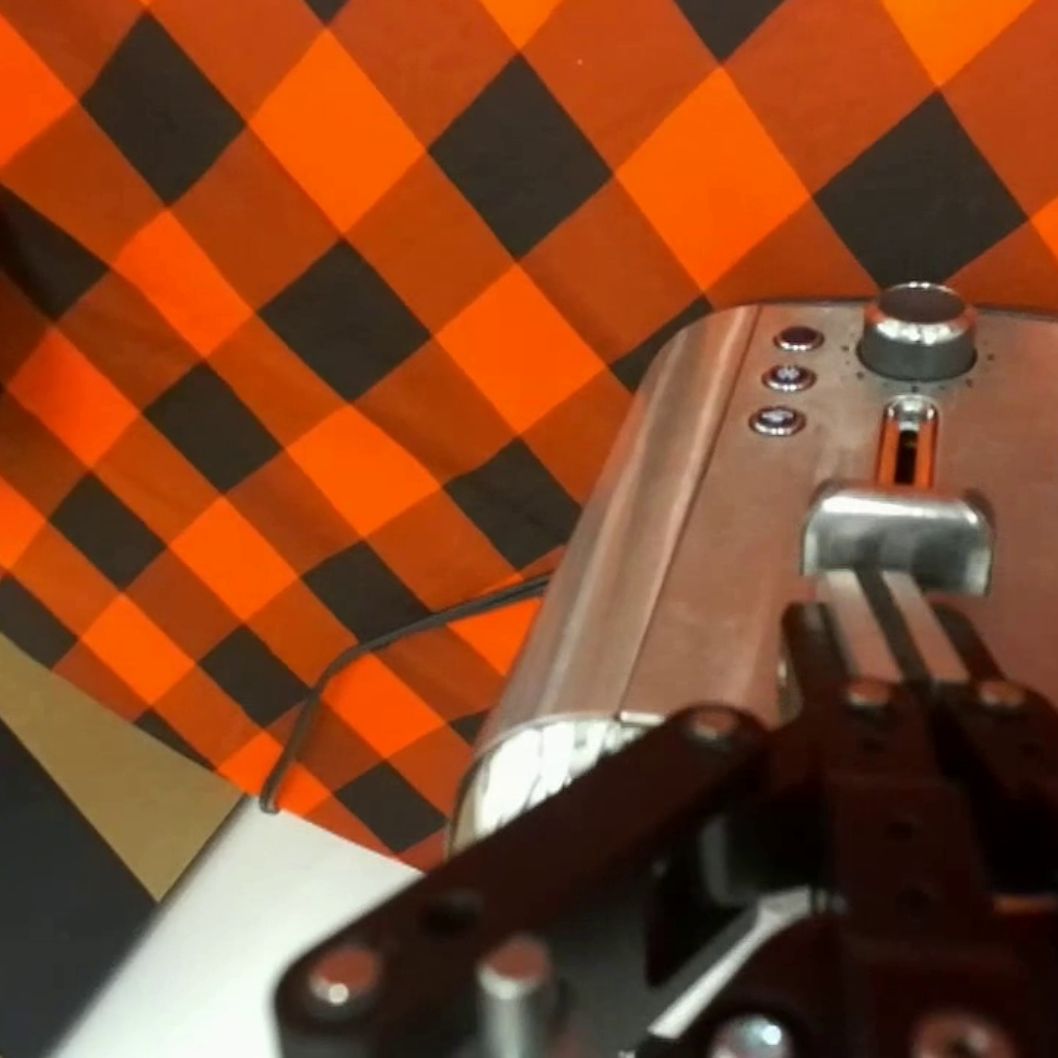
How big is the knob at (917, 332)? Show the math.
Actual size ≈ 2.4 cm
Endpoints: (863, 332), (973, 332)
Size in the image = 973 - 863 = 110 px
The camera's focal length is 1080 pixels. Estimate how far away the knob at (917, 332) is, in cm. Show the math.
Depth = focal length × actual size / size in the image = 1080 × 2.4 / 110 = 23.6 cm
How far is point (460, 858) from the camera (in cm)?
10.1
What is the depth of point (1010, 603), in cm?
18.9
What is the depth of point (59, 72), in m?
0.321
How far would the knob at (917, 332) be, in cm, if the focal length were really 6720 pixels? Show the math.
Depth = focal length × actual size / size in the image = 6720 × 2.4 / 110 = 146.6 cm
